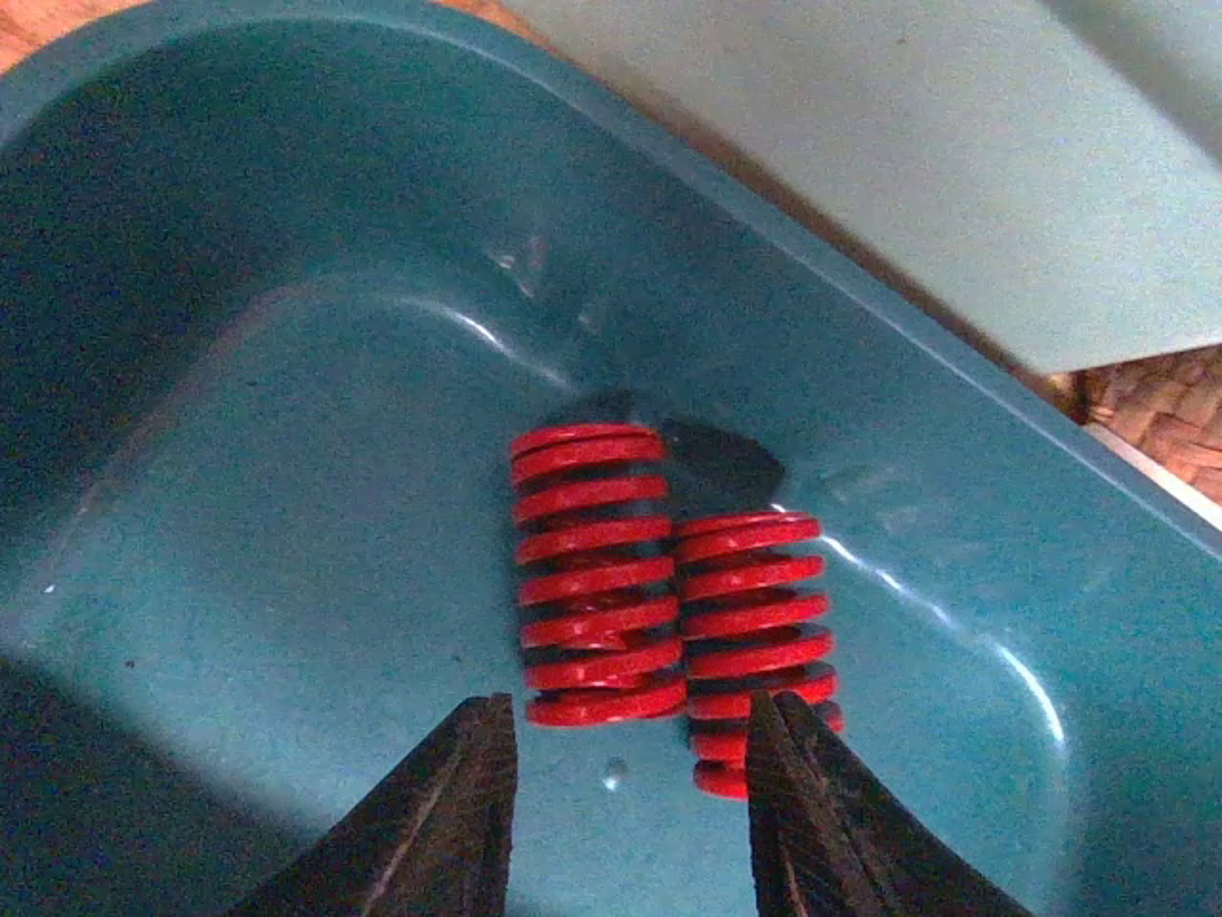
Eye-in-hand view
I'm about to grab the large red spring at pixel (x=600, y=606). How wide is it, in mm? approx. 27 millimetres
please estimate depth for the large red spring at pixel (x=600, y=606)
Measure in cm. approx. 13.1 centimetres
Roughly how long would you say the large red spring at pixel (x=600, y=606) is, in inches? approx. 2.1 inches
